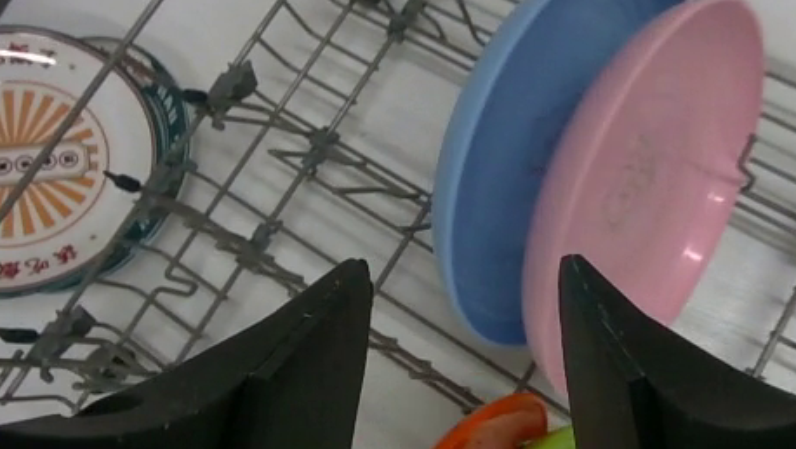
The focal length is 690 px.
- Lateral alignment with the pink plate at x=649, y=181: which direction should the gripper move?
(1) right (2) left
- 1
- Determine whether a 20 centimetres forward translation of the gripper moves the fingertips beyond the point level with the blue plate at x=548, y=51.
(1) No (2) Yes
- 2
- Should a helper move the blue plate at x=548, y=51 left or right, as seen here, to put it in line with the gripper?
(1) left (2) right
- 1
